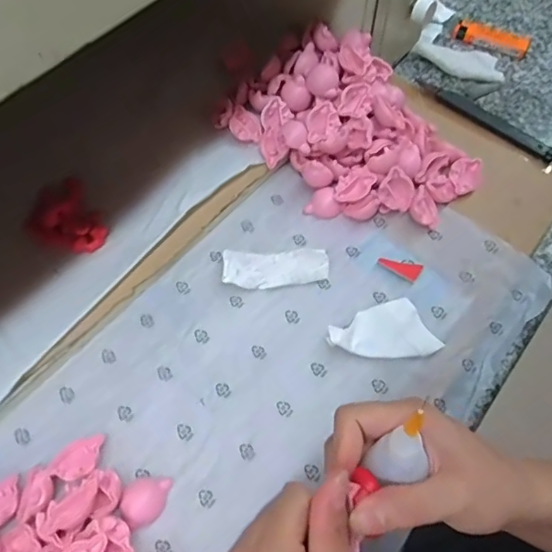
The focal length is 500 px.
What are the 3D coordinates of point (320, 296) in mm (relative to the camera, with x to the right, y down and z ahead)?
(35, 16, 400)

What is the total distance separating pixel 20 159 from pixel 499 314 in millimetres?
422

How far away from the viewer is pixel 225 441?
0.35 m

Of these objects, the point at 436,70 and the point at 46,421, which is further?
the point at 436,70

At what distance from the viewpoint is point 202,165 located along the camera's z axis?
1.406 ft

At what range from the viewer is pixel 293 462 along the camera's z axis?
0.34m

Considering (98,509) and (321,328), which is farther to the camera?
(321,328)

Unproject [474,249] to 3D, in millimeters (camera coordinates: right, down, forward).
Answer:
(163, -22, 413)

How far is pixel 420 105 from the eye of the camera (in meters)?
0.51

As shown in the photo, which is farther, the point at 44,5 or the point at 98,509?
the point at 98,509

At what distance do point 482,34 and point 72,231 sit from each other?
481 mm

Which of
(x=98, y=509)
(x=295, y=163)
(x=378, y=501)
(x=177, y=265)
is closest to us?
(x=378, y=501)

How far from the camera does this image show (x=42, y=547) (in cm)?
30.0

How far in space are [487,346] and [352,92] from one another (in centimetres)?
24.1

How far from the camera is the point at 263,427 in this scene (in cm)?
34.9

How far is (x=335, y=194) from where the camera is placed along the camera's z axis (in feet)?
1.40

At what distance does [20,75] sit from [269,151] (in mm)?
254

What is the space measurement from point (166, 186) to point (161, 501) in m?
0.24

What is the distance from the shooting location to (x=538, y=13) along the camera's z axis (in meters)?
0.59

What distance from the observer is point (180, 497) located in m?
0.33

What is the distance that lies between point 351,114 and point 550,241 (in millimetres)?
205

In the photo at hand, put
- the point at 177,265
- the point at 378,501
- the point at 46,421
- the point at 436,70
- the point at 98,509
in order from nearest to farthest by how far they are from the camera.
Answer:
1. the point at 378,501
2. the point at 98,509
3. the point at 46,421
4. the point at 177,265
5. the point at 436,70

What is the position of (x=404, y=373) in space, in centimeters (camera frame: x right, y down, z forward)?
(9.4, 7.2, 36.9)
